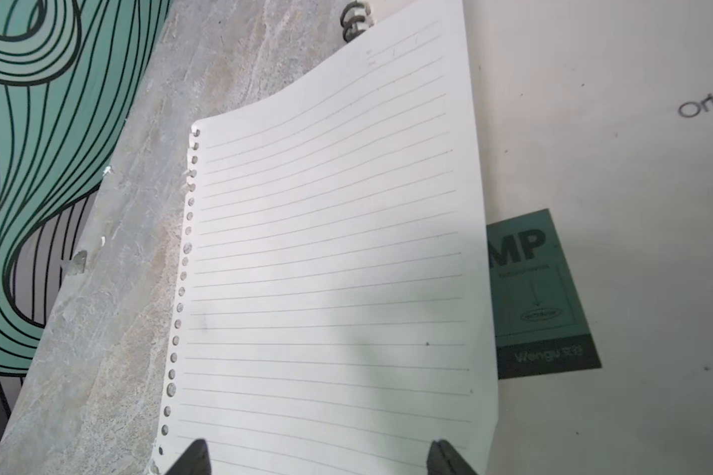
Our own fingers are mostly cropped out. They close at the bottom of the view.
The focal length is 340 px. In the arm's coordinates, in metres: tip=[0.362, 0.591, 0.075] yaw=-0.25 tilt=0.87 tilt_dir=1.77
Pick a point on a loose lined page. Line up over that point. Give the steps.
Loose lined page: pixel (319, 284)
Spot straight below the gripper: (377, 433)
Offset right in the image ≈ -0.027 m
Offset up in the image ≈ 0.063 m
Image right, in the arm's axes = (cos(yaw), sin(yaw)) = (cos(-0.25), sin(-0.25)) = (0.969, -0.247)
Image up, in the arm's axes = (-sin(yaw), cos(yaw)) = (0.247, 0.969)
Move = offset right × image right + offset up × image up = -0.027 × (0.969, -0.247) + 0.063 × (0.247, 0.969) = (-0.011, 0.068) m
Target = tip + move = (0.362, 0.591) + (-0.011, 0.068) = (0.351, 0.659) m
Length of the move = √((-0.011)² + 0.068²) = 0.069 m
Lined up before moving (within 0.02 m)? 0.069 ≥ 0.02, so no
